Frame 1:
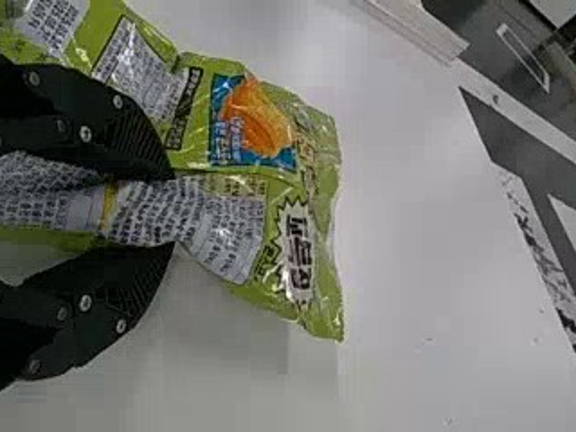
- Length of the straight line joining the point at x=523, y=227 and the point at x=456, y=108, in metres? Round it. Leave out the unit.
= 2.21
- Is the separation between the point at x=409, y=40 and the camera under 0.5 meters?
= No
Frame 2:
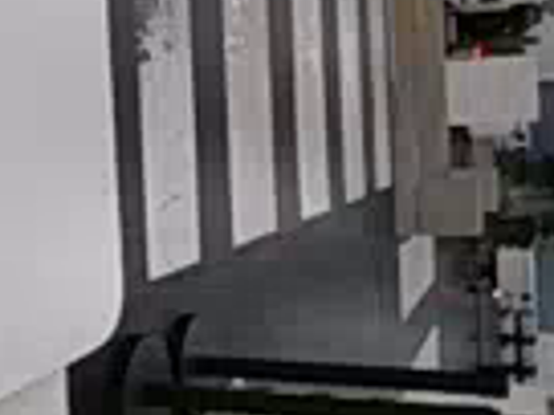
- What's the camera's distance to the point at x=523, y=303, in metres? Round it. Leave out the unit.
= 14.29
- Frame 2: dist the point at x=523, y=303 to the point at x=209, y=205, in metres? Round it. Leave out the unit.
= 11.97
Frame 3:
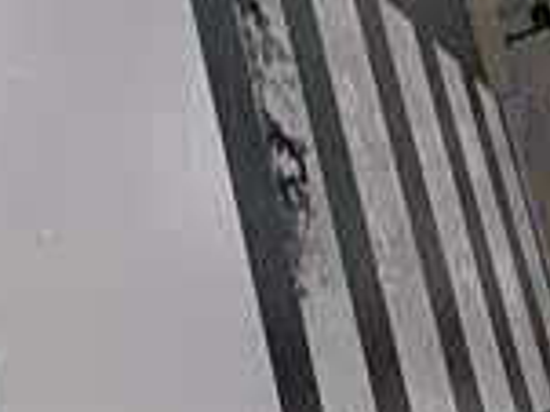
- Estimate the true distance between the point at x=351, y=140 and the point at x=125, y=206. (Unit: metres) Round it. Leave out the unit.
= 2.90
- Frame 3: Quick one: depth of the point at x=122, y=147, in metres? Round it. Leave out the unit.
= 0.48
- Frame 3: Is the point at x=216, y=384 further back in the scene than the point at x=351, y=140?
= No
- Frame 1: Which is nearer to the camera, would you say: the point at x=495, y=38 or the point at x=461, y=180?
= point at x=461, y=180
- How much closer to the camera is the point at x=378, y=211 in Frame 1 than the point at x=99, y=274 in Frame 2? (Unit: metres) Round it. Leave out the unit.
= 0.26
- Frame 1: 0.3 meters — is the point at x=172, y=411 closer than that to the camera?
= Yes
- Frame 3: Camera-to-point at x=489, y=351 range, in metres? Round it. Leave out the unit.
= 4.19
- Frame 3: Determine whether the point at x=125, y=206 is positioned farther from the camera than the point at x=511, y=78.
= No
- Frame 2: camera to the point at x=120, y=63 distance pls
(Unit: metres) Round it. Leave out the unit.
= 2.33
